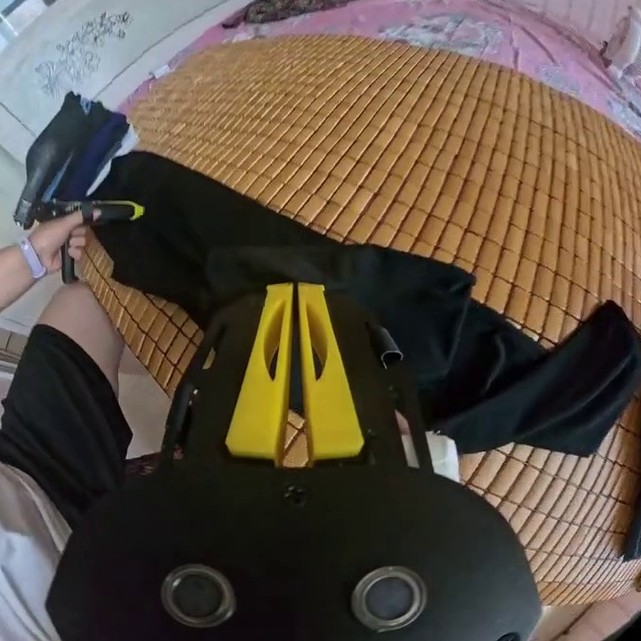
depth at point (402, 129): 334mm
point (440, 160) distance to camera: 310mm
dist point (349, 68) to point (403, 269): 484mm
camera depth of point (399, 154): 325mm
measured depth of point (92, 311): 370mm
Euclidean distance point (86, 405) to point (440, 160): 614mm
